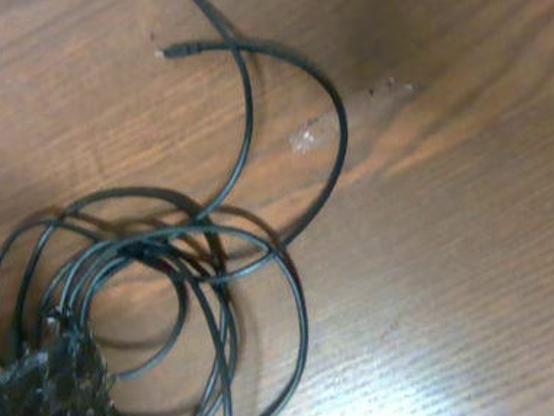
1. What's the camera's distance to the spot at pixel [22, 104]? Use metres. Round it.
Around 0.35 metres.
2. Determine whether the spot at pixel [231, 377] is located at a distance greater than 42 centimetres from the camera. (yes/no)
No.
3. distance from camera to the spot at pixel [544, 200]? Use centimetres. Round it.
Around 25 centimetres.
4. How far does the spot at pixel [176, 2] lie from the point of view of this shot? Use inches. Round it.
Around 13 inches.
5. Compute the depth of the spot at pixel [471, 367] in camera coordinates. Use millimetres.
Around 262 millimetres.
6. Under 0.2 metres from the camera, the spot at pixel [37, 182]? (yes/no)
No.
